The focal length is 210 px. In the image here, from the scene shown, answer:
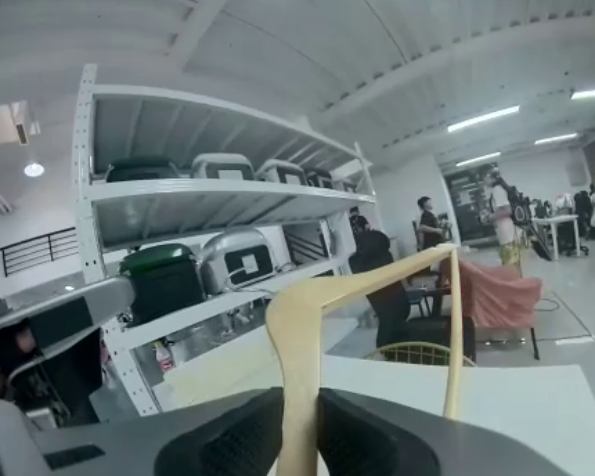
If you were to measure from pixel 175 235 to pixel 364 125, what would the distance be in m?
3.207

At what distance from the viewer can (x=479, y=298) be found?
1.103 m

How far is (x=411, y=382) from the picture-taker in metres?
0.334

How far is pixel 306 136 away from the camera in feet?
4.420

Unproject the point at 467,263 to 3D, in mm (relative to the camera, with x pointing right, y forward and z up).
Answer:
(1126, 1152, -119)

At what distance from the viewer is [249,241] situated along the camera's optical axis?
95.7 centimetres

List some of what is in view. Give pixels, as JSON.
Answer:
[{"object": "hanger", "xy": [298, 386]}]

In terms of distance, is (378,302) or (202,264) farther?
(378,302)

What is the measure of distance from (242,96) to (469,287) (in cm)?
264.0

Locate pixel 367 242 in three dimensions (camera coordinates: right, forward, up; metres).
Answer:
(0.419, 1.228, -0.021)

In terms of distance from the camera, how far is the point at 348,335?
1079 millimetres

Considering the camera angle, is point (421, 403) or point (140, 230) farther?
point (140, 230)

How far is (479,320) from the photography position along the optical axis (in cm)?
110.3

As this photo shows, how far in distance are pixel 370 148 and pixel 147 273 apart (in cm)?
438.9

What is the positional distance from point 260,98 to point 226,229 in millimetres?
1648

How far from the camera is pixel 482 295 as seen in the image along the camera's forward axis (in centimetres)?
109.0

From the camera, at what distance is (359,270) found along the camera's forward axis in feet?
3.780

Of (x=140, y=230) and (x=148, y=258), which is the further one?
(x=140, y=230)
